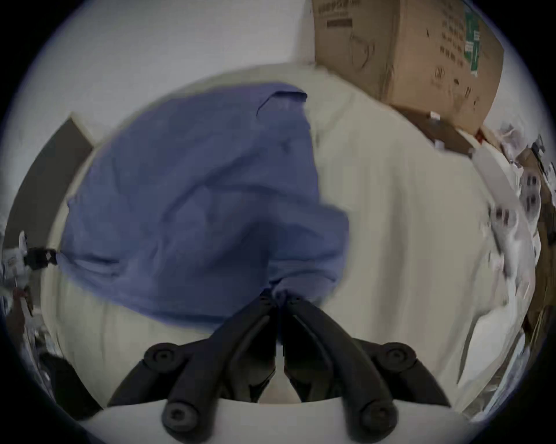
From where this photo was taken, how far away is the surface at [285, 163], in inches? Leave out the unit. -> 5.4
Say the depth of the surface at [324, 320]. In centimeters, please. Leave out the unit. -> 6.8
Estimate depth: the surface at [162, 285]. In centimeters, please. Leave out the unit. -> 10.2
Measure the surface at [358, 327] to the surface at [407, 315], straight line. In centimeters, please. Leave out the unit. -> 3.9
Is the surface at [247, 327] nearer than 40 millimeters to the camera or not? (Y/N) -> N
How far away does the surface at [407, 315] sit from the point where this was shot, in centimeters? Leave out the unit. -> 7.8
